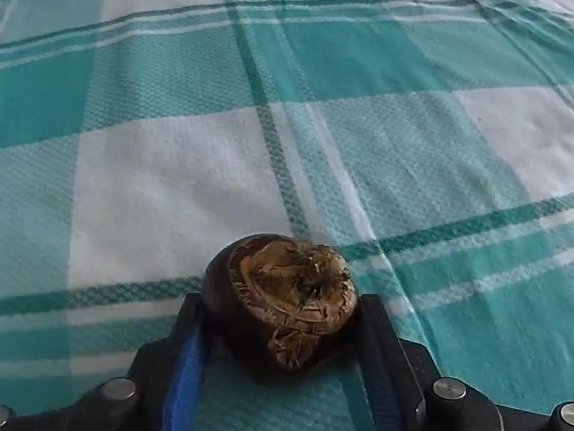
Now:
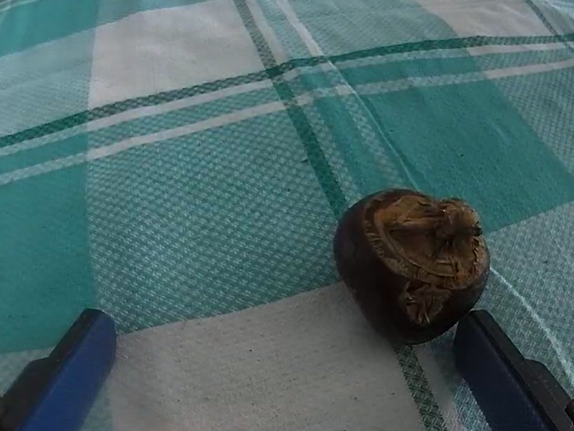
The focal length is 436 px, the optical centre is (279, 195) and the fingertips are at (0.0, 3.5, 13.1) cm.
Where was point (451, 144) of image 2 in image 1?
[513, 378]
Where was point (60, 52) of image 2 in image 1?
[36, 169]
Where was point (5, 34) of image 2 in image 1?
out of view
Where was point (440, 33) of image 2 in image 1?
[512, 196]
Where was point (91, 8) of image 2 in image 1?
[76, 97]
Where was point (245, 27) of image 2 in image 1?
[274, 171]
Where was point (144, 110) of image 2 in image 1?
[141, 308]
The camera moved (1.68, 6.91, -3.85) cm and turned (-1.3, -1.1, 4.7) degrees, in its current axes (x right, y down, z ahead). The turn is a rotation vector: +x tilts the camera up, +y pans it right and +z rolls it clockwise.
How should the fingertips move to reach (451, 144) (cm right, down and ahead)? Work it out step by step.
In image 1: (513, 378)
Lens distortion: too large to triangulate
Depth ≈ 15.3 cm
Right of the camera ≈ 6.4 cm
Down from the camera ≈ -1.9 cm
Offset = (right, down, depth) - fingertips = (6.4, -1.9, 15.3) - (0.0, 3.5, 13.1) = (6.4, -5.4, 2.2) cm
Between the fingers? no
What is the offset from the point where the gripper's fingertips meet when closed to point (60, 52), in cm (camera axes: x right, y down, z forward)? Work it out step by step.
In image 1: (36, 169)
Lens distortion: too large to triangulate
Depth ≈ 20.0 cm
Right of the camera ≈ -11.5 cm
Down from the camera ≈ -7.5 cm
Offset = (right, down, depth) - fingertips = (-11.5, -7.5, 20.0) - (0.0, 3.5, 13.1) = (-11.5, -11.0, 6.9) cm
Between the fingers? no
